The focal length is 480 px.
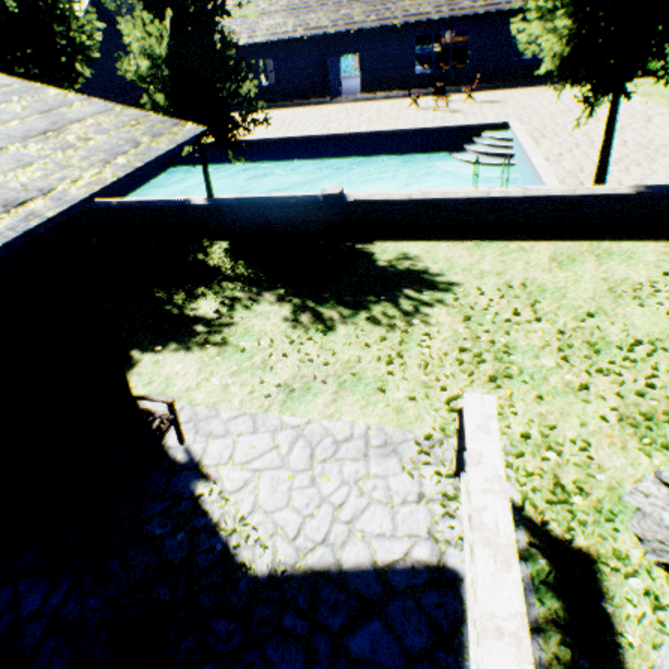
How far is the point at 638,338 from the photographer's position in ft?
23.6

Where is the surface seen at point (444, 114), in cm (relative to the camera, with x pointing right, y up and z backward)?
(470, 952, -2050)

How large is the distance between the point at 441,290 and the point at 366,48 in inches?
907

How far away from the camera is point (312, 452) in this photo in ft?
18.9

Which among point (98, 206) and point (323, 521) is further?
point (98, 206)

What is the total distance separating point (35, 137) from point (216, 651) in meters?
4.59

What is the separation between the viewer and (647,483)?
4.98m

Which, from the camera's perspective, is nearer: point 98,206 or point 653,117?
point 98,206

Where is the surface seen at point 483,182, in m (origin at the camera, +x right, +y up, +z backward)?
(5.17, 5.40, -17.08)

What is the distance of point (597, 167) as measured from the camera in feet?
34.1

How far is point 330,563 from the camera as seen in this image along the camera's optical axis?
470cm

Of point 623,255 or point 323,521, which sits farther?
point 623,255

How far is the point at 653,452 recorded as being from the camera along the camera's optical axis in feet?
18.4

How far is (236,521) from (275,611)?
38.4 inches

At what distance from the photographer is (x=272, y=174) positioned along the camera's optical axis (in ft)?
68.3

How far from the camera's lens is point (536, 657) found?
13.4ft

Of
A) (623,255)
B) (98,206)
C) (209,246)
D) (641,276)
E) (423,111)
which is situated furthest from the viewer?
(423,111)

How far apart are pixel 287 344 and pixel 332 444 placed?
2150 millimetres

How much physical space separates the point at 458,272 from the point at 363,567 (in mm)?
5814

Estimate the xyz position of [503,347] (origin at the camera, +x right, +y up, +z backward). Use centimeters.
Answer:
(234, -14, -717)

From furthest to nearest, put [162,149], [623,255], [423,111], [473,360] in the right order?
[423,111], [623,255], [473,360], [162,149]

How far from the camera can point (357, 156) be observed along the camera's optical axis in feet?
64.9

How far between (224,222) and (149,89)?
3385mm
